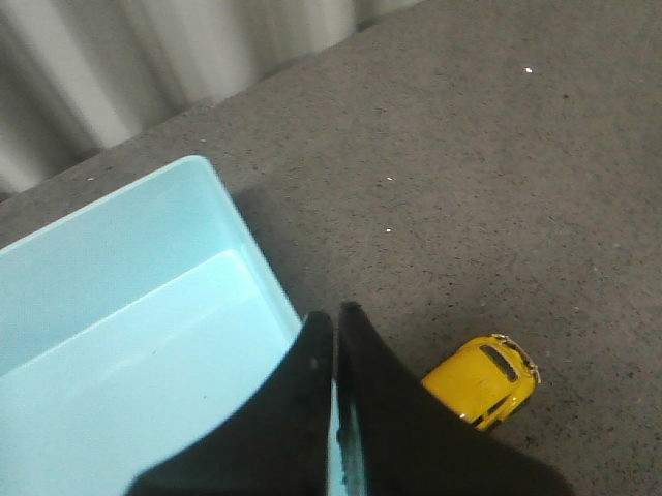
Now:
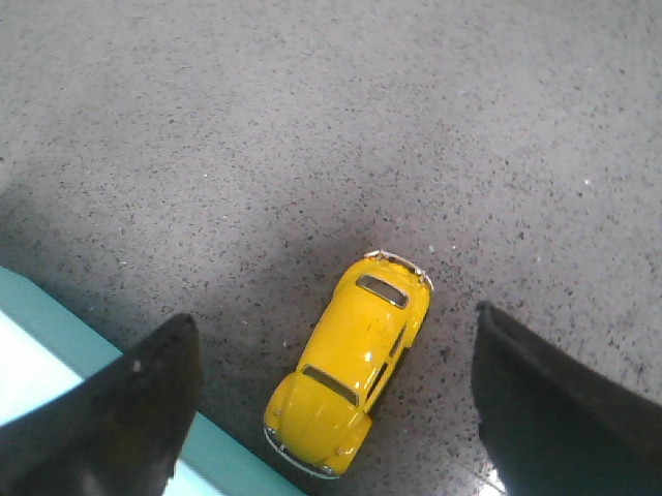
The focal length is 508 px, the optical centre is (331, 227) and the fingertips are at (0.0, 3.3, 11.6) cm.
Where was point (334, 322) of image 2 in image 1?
[453, 367]
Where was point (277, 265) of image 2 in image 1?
[417, 314]
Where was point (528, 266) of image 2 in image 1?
[627, 401]
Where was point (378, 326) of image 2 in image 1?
[487, 384]
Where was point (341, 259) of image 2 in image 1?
[470, 331]
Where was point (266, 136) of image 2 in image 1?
[444, 220]
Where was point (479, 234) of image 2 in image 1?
[593, 359]
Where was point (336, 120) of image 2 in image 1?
[503, 228]
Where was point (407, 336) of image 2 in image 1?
[505, 407]
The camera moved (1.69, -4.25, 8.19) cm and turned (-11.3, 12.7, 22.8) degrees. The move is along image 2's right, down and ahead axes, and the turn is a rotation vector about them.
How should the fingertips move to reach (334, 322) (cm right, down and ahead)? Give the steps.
In image 1: (453, 367)
Lens distortion: small
Without the rotation = (453, 367) rotated by (11.3, -12.7, -22.8) degrees = (362, 230)
Parallax in y = 230 - 322 = -92 px
Pixels from centre = 230 - 227 = 3 px
Depth = (focal length * move down - pixels from centre * move ahead) / parallax = (508 * (-4.25) - 3 * 8.19) / (-92) = (-2159 - 24.57) / (-92) = -2183.57 / (-92) = 23.7 cm
Right of the camera = (x - centre x) * depth / focal length = (334 - 331) * 23.7 / 508 = 0.1 cm
Down from the camera = (y - centre y) * depth / focal length = (322 - 227) * 23.7 / 508 = 4.4 cm
Offset = (right, down, depth) - fingertips = (0.1, 4.4, 23.7) - (0.0, 3.3, 11.6) = (0.1, 1.1, 12.1) cm
Between the fingers? no
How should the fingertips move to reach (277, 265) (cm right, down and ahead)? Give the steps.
In image 1: (417, 314)
Lens distortion: small
Without the rotation = (417, 314) rotated by (11.3, -12.7, -22.8) degrees = (313, 198)
Parallax in y = 198 - 265 = -67 px
Pixels from centre = 198 - 227 = -29 px
Depth = (focal length * move down - pixels from centre * move ahead) / parallax = (508 * (-4.25) - (-29) * 8.19) / (-67) = (-2159 - (-237.51)) / (-67) = -1921.49 / (-67) = 28.7 cm
Right of the camera = (x - centre x) * depth / focal length = (277 - 331) * 28.7 / 508 = -3.1 cm
Down from the camera = (y - centre y) * depth / focal length = (265 - 227) * 28.7 / 508 = 2.1 cm
Offset = (right, down, depth) - fingertips = (-3.1, 2.1, 28.7) - (0.0, 3.3, 11.6) = (-3.1, -1.2, 17.1) cm
Between the fingers? no
